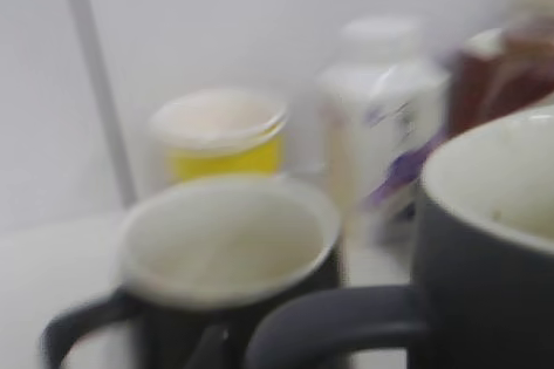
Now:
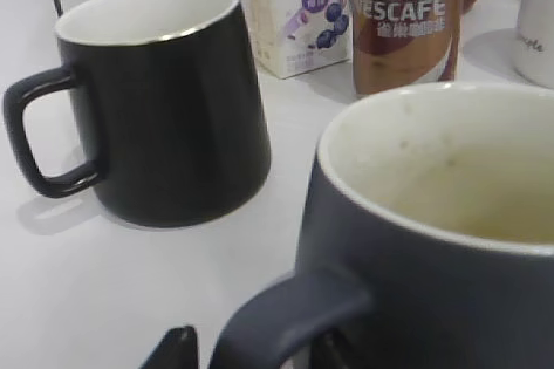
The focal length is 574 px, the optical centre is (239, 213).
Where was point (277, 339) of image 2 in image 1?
moved
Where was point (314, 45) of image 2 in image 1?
[403, 213]
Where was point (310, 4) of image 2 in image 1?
[400, 174]
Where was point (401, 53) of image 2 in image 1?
hidden
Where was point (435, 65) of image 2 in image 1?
out of view
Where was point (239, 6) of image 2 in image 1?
[335, 242]
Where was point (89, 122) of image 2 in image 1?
[142, 361]
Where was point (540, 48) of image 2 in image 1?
out of view
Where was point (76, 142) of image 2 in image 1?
hidden
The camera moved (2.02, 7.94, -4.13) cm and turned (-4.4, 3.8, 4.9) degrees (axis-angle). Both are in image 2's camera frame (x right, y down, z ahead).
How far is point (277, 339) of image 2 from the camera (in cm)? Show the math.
Same point in image 1: it moved, so can't triangulate
Estimated depth ~ 10.2 cm
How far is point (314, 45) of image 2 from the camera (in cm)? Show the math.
Same point in image 1: (403, 213)
Lens distortion: small
Without the rotation = (403, 213) rotated by (4.4, -3.8, -4.9) degrees = (361, 157)
Parallax in y = 157 - 45 = 112 px
Pixels from centre = 157 - 213 = -56 px
Depth = (focal length * move down - pixels from centre * move ahead) / parallax = (574 * 7.94 - (-56) * (-4.13)) / 112 = (4557.56 - 231.28) / 112 = 4326.28 / 112 = 38.6 cm
